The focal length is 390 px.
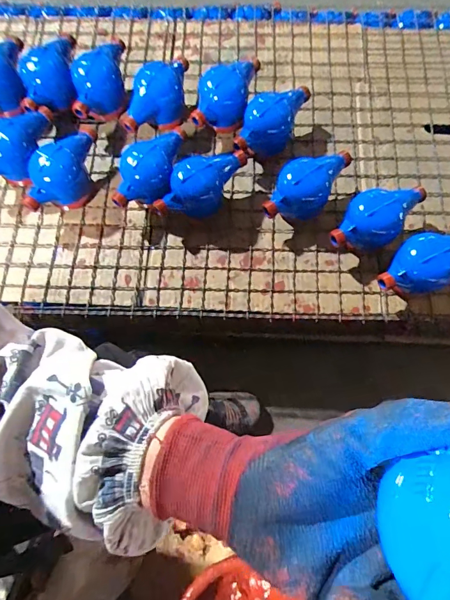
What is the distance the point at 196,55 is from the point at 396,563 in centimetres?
82.9

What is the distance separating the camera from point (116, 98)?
0.66 metres

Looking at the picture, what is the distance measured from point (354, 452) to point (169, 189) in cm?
50.9

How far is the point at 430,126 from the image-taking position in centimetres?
69.4

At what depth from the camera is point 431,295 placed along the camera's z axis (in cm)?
60.6

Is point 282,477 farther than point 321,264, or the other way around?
point 321,264

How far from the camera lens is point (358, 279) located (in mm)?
612

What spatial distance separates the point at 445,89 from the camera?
2.379 ft

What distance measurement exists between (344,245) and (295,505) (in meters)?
0.47

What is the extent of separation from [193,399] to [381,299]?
43.2 centimetres

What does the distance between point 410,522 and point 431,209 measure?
0.60 metres

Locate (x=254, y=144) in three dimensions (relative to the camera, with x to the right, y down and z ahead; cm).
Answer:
(4.9, -25.5, 63.7)

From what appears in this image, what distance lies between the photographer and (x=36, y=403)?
250 millimetres

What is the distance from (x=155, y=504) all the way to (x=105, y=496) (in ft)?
0.10

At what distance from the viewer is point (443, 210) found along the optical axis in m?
0.65

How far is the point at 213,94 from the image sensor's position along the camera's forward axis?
2.055 ft

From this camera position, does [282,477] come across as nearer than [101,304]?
Yes

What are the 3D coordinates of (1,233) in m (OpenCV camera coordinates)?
(-0.364, -0.109, 0.633)

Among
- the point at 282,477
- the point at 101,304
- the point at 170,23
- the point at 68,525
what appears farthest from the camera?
the point at 170,23

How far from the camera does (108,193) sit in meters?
0.65

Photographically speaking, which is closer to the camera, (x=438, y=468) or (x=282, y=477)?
(x=438, y=468)

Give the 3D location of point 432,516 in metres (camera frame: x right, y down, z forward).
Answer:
(0.087, 0.091, 0.163)

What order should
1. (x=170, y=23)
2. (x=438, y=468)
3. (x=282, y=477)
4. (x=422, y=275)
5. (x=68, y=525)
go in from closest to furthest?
(x=438, y=468), (x=282, y=477), (x=68, y=525), (x=422, y=275), (x=170, y=23)
